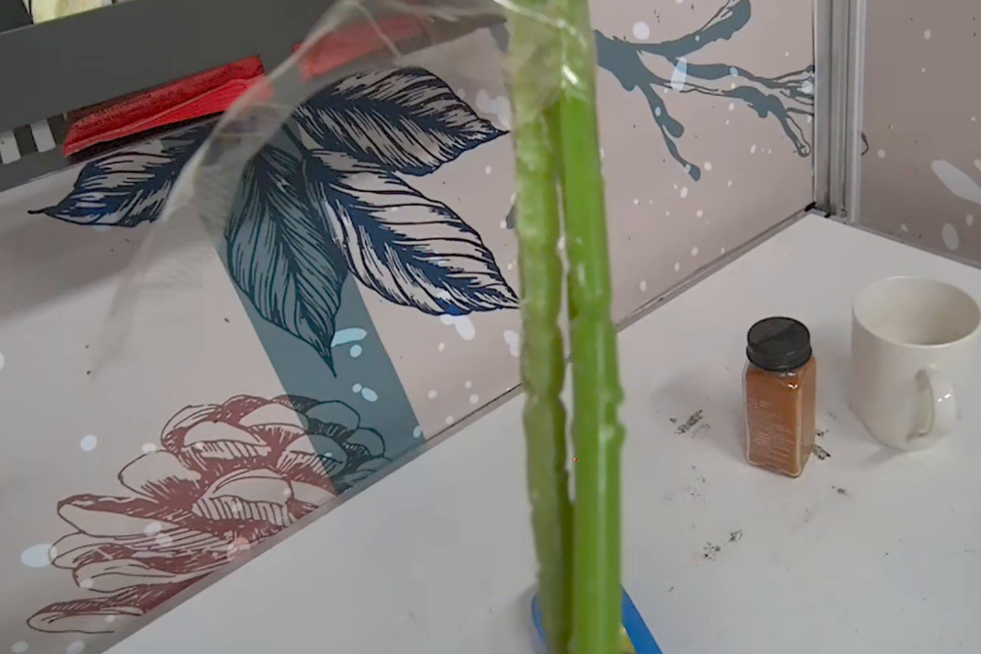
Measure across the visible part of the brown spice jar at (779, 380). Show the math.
Actual size ≈ 11.4 cm
Opposite edges: (779, 317), (779, 474)
Size in pixels = 474 − 317 = 157 px
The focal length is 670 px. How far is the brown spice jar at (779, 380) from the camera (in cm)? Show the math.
Depth = focal length × actual size ÷ size in pixels = 670 × 11.4 ÷ 157 = 48.6 cm
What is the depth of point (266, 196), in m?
0.503
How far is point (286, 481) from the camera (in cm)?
57.4
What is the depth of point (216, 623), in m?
0.486
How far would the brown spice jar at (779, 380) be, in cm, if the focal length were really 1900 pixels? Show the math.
Depth = focal length × actual size ÷ size in pixels = 1900 × 11.4 ÷ 157 = 138.0 cm
